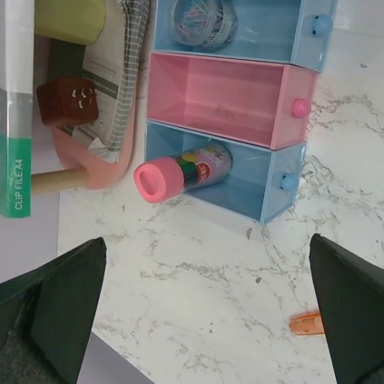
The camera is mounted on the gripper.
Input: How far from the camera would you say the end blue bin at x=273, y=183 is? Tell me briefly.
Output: About 33.7 cm from the camera.
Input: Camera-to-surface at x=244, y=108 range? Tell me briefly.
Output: Estimated at 41.1 cm.
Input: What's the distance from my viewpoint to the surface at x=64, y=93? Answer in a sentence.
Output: Its depth is about 47.3 cm.
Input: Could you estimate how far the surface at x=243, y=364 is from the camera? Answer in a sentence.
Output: The depth is 48.7 cm.
